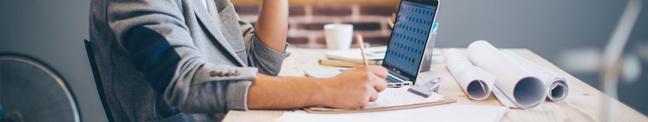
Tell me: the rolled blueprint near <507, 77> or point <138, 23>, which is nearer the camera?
point <138, 23>
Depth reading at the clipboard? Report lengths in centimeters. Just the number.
81.6
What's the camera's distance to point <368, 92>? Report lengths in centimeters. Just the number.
80.4
